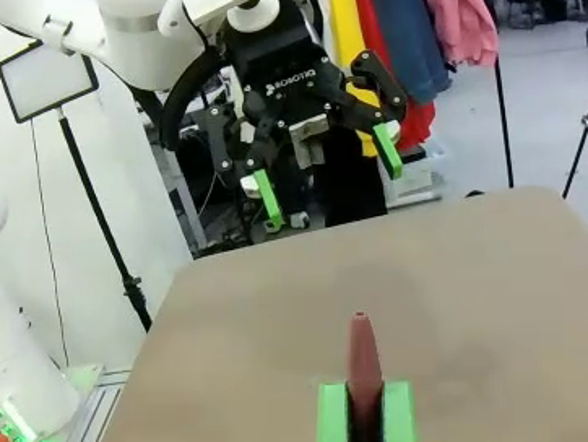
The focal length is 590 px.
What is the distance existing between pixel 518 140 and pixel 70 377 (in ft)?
10.18

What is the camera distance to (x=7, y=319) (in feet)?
2.64

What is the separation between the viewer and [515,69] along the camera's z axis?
4.92m

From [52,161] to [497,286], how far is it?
1516 mm

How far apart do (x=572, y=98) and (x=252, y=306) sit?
3814 millimetres

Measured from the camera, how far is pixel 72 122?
184.4 cm

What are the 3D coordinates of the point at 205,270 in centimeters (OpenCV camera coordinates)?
(-13.7, 7.5, 90.3)

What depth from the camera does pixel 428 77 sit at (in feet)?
5.71

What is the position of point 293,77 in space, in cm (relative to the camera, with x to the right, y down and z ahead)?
(-0.2, -11.1, 44.9)

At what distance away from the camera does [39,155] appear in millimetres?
1738

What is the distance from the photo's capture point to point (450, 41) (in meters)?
1.82

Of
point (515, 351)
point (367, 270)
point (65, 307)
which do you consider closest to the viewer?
point (515, 351)

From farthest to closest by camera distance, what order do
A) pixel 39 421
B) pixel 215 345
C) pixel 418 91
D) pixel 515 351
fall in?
pixel 418 91
pixel 39 421
pixel 215 345
pixel 515 351

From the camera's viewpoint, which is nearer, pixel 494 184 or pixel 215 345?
pixel 215 345

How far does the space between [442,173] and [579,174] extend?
80.3cm

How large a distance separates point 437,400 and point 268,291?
32.9 cm

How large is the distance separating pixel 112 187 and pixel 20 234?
35.4 cm

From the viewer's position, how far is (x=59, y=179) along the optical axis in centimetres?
178.7

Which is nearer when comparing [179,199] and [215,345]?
[215,345]

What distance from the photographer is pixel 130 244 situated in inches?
78.50

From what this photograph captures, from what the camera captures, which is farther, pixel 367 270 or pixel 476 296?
pixel 367 270

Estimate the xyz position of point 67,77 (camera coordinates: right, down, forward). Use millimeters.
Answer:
(-410, -259, 993)

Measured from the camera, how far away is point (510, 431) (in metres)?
0.46
